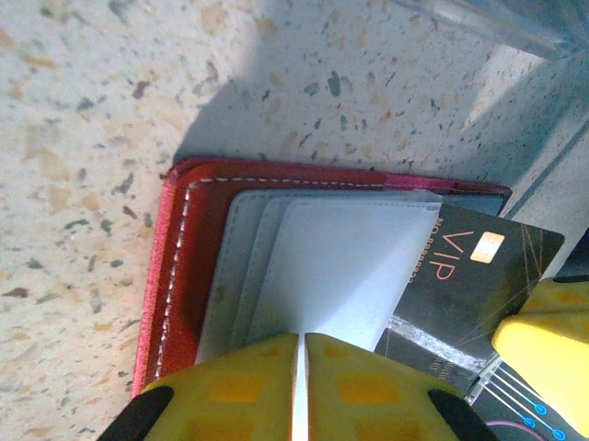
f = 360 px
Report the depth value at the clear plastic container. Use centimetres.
Approximately 11.5 cm.
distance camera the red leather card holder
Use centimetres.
Roughly 5.9 cm from the viewpoint.
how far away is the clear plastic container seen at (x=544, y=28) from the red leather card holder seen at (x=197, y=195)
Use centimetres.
Roughly 12.6 cm.
